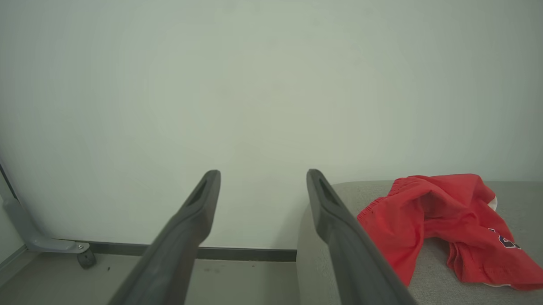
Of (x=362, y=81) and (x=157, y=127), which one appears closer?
(x=362, y=81)

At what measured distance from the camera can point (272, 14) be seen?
445 mm

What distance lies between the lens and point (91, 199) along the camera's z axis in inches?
24.50

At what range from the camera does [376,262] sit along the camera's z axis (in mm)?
61

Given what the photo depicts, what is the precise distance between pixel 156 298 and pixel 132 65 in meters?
0.567

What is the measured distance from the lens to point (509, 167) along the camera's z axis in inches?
20.36

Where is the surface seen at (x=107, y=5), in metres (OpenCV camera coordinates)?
(-0.337, -0.304, 0.452)

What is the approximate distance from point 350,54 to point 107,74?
54.0cm

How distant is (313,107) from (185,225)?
0.461 m

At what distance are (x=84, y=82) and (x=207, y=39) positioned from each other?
0.316 meters

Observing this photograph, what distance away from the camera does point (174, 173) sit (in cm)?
58.0

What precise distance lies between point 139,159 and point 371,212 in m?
0.565

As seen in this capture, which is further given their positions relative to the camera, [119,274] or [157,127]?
[119,274]

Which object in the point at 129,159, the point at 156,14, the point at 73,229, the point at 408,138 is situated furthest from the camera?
the point at 73,229

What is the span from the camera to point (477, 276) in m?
0.226

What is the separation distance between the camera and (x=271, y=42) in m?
0.462

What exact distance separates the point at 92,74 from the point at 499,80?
89.8 cm

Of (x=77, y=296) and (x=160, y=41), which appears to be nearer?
(x=160, y=41)

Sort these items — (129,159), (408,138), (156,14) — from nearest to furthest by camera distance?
(156,14), (408,138), (129,159)

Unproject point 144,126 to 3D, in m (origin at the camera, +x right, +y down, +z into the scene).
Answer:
(-0.313, -0.063, 0.539)

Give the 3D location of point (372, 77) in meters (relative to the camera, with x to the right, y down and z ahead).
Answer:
(0.213, -0.158, 0.473)

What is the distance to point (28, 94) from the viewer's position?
0.520 metres

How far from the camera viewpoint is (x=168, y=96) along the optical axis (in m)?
0.511
